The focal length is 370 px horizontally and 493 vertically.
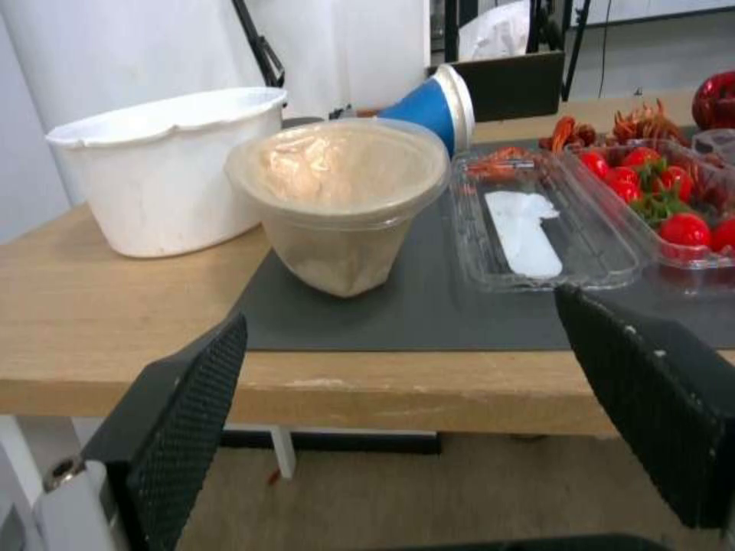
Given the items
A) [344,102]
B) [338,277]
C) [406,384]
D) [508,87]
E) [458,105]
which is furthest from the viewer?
[344,102]

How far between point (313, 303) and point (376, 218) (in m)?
0.089

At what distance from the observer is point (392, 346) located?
22.7 centimetres

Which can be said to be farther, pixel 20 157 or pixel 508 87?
pixel 20 157

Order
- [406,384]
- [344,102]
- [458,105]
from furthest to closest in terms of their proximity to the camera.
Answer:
[344,102], [458,105], [406,384]

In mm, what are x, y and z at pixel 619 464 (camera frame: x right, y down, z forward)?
(706, 391, 1036)

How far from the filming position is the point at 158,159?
314 mm

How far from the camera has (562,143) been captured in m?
0.416

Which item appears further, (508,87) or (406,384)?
(508,87)

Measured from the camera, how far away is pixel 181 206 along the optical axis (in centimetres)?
34.2

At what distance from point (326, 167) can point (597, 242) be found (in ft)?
0.734

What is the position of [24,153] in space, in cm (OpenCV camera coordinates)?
(-75.6, -20.7, 81.8)

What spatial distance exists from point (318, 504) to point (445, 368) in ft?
3.152

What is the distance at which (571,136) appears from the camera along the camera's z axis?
0.423 meters

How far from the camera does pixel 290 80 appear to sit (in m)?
0.790

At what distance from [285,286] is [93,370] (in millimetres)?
137

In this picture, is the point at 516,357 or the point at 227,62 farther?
the point at 227,62

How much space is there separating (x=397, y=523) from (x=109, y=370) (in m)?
0.884

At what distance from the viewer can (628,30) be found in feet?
7.803

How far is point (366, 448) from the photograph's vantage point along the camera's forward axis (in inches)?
45.54

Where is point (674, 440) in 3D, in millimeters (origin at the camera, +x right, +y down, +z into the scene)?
(61, 24, 73)

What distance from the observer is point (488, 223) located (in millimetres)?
303

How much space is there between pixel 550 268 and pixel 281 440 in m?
1.006
